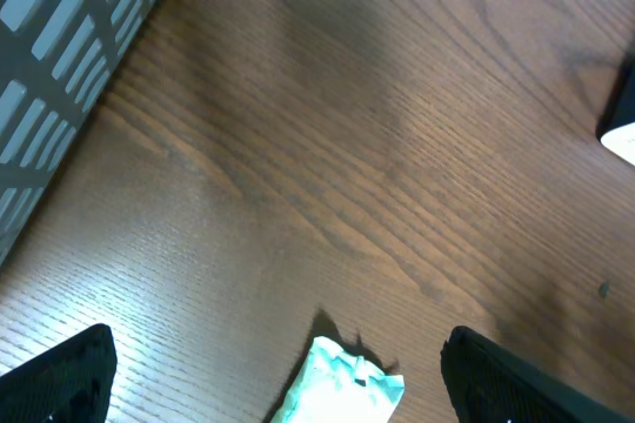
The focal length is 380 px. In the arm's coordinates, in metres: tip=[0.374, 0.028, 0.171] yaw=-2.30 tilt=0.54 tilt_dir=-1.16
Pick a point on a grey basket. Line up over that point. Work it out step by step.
Grey basket: at (8, 62)
Where the gripper would land: (212, 265)
Offset right in the image ≈ -0.072 m
Offset up in the image ≈ 0.076 m
Image right, in the arm's axes = (cos(yaw), sin(yaw)) = (cos(-2.30), sin(-2.30)) = (-0.666, -0.746)
Image up, in the arm's axes = (-sin(yaw), cos(yaw)) = (0.746, -0.666)
Move = offset right × image right + offset up × image up = -0.072 × (-0.666, -0.746) + 0.076 × (0.746, -0.666) = (0.105, 0.003) m
Goal = tip + move = (0.374, 0.028) + (0.105, 0.003) = (0.479, 0.031) m
Length of the move = √(0.105² + 0.003²) = 0.105 m
Lined up before moving (within 0.02 m)? 0.105 ≥ 0.02, so no
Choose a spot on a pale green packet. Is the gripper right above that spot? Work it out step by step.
Pale green packet: at (342, 391)
Where the gripper would land: (212, 265)
Offset right in the image ≈ 0.089 m
Offset up in the image ≈ -0.086 m
Image right, in the arm's axes = (cos(yaw), sin(yaw)) = (cos(-2.30), sin(-2.30)) = (-0.666, -0.746)
Image up, in the arm's axes = (-sin(yaw), cos(yaw)) = (0.746, -0.666)
Move = offset right × image right + offset up × image up = 0.089 × (-0.666, -0.746) + (-0.086) × (0.746, -0.666) = (-0.123, -0.009) m
Goal = tip + move = (0.374, 0.028) + (-0.123, -0.009) = (0.251, 0.019) m
Length of the move = √((-0.123)² + (-0.009)²) = 0.123 m
Lined up (within 0.02 m)? 0.123 ≥ 0.02, so no
